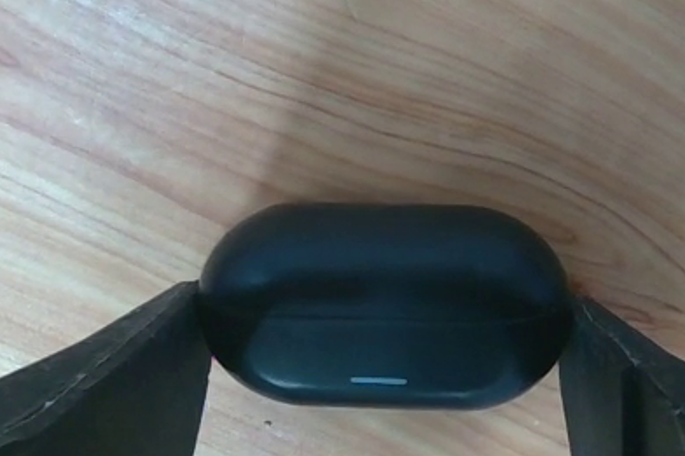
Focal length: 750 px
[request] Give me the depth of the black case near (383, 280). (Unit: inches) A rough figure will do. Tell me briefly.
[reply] The black case near (383, 280) has a depth from the camera of 5 in.
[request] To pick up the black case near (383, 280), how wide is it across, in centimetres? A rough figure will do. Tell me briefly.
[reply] The black case near (383, 280) is roughly 4 cm across.
